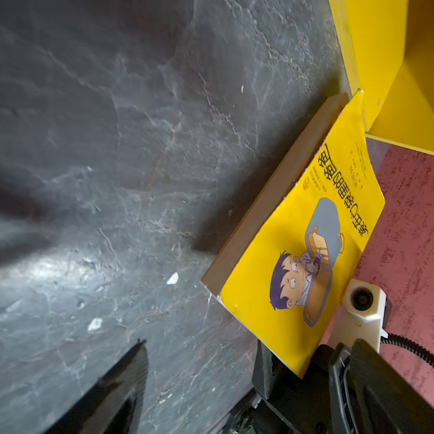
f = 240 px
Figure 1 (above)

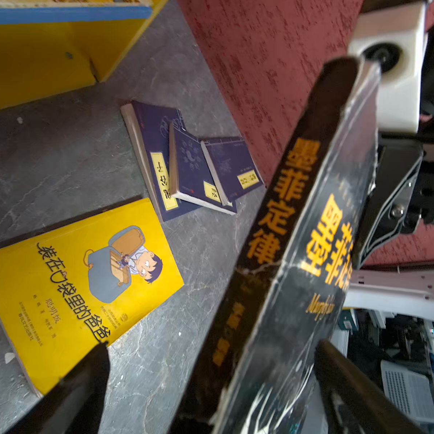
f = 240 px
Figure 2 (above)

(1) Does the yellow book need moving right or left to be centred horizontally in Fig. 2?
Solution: Right.
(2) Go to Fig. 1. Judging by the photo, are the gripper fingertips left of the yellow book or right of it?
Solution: Left.
